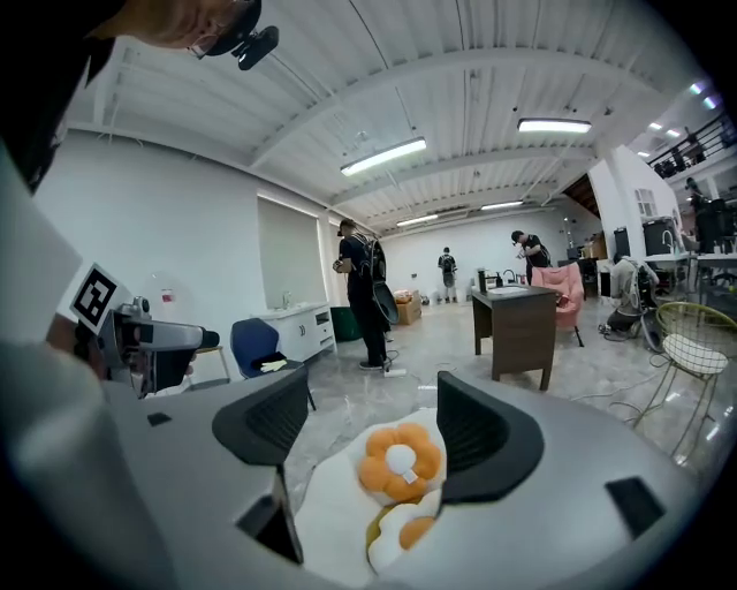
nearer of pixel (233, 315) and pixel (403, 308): pixel (233, 315)
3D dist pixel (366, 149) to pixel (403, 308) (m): 2.82
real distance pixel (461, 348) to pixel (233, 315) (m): 2.71
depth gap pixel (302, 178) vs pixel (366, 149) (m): 0.50
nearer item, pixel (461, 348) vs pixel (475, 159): pixel (461, 348)
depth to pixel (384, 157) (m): 1.91
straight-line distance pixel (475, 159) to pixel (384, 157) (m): 1.71
